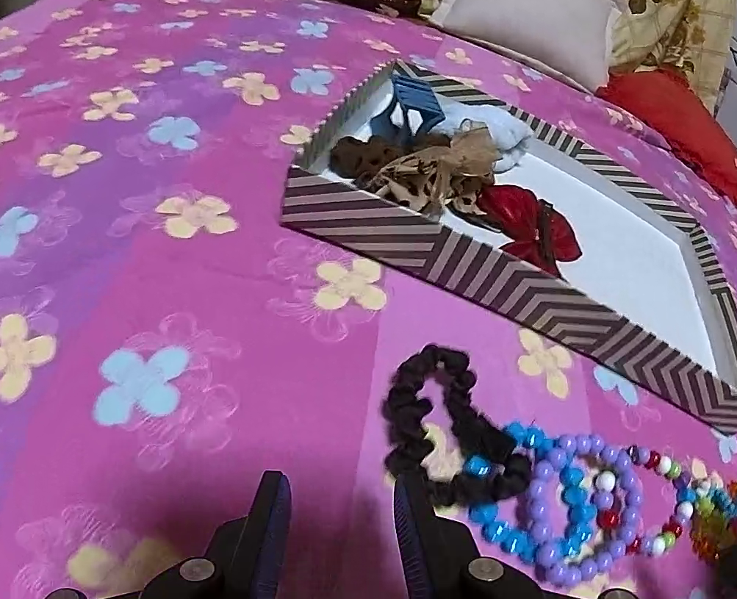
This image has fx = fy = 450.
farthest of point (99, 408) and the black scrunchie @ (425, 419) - The black scrunchie @ (425, 419)
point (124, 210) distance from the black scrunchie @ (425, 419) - 18.8 cm
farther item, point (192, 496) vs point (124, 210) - Point (124, 210)
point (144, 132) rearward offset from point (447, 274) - 4.3 cm
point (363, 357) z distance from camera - 19.4 cm
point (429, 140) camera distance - 26.3 cm
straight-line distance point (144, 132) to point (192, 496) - 24.3 cm
